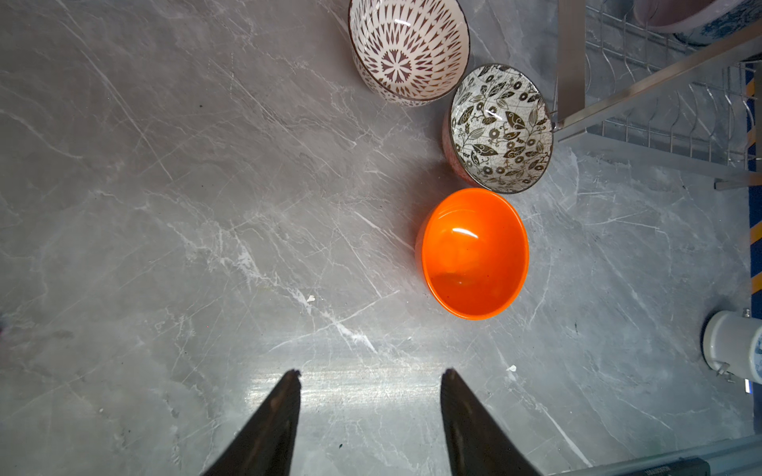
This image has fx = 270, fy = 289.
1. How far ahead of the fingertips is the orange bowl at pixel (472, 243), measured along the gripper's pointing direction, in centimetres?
18.3cm
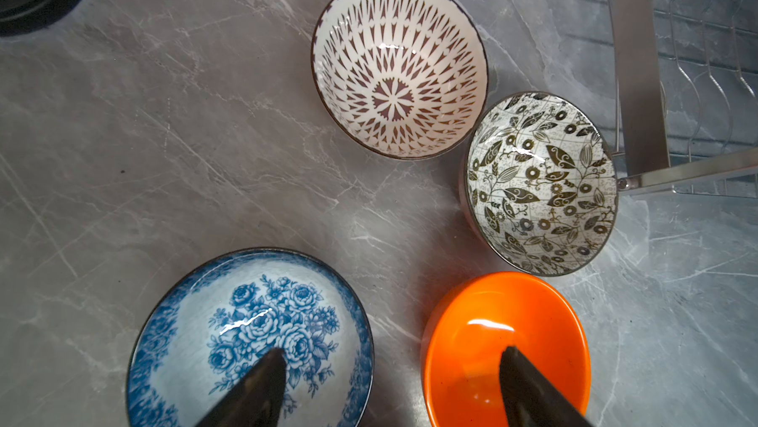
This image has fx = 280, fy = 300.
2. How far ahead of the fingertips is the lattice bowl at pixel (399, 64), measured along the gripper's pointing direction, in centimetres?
18.0cm
